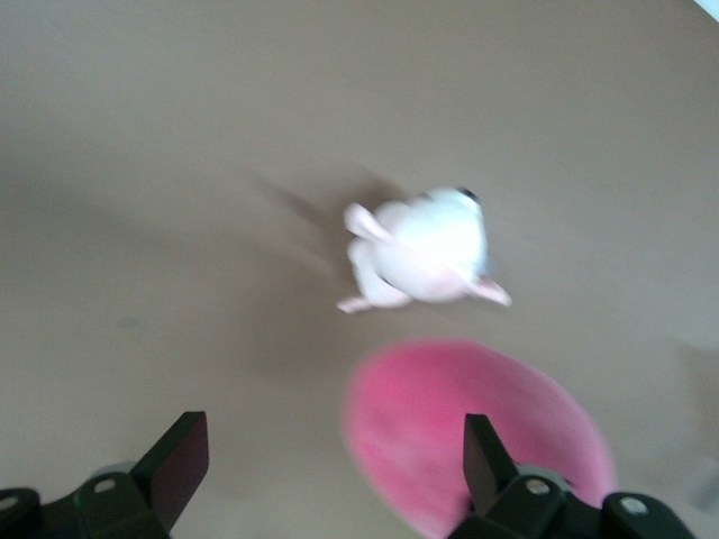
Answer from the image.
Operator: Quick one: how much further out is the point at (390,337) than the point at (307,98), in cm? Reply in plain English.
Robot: Seen from the camera, the point at (390,337) lies further off than the point at (307,98) by about 8.2 centimeters.
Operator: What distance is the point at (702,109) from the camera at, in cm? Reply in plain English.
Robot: The point at (702,109) appears at a camera distance of 57.4 centimeters.
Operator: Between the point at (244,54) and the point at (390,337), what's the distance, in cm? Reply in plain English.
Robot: From the point at (244,54) to the point at (390,337) it is 37.3 centimeters.
